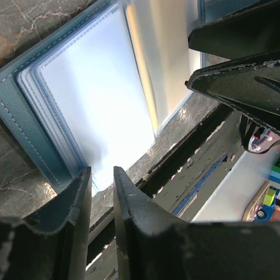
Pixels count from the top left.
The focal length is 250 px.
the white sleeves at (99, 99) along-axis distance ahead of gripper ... 20mm
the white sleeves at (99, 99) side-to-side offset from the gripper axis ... 1mm to the left
